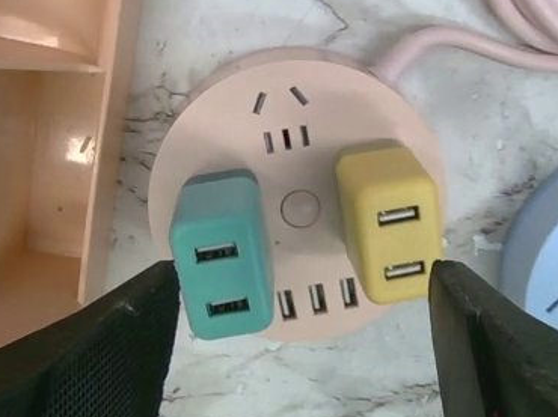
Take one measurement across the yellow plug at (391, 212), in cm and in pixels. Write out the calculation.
Physical size: about 5.0 cm
Edge pixels: (379, 144), (406, 298)
Size in pixels = sqrt((406 - 379)^2 + (298 - 144)^2) = 156 px
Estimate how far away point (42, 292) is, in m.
0.222
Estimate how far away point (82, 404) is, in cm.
9.0
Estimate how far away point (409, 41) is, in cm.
23.8
